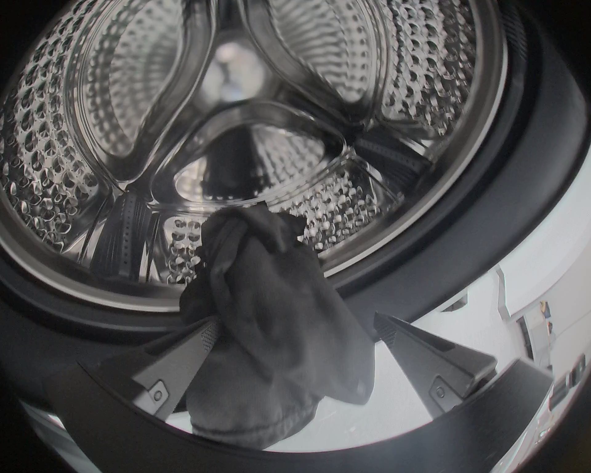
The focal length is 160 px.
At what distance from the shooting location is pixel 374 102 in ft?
0.752

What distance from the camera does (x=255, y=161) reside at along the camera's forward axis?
26.3 centimetres

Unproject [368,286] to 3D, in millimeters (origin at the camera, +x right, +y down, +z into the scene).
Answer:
(65, 44, 131)

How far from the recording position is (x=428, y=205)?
11.0 cm

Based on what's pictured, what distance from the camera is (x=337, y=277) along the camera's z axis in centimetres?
14.1

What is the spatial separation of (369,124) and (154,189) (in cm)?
41.4

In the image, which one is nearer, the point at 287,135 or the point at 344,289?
the point at 344,289

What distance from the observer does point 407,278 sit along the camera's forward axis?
116mm

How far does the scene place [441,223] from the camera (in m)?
0.102

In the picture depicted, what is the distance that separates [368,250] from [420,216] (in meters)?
0.055

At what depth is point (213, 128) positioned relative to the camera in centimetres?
18.4

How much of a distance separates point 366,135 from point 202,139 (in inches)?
11.12

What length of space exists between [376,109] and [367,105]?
19 mm

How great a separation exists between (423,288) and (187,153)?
13.04 inches

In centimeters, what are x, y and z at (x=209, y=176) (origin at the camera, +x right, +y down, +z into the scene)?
(-14.7, -10.2, 24.5)

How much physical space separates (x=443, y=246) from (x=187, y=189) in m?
0.347

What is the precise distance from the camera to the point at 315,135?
0.266 metres

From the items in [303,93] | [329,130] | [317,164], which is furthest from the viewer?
[317,164]

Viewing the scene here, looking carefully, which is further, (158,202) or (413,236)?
(158,202)

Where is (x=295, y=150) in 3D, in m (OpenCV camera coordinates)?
(0.000, -0.161, 0.277)

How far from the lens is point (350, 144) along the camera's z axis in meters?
0.292

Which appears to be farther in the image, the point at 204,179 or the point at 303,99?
the point at 204,179

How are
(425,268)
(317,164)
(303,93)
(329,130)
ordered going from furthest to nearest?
(317,164), (329,130), (303,93), (425,268)
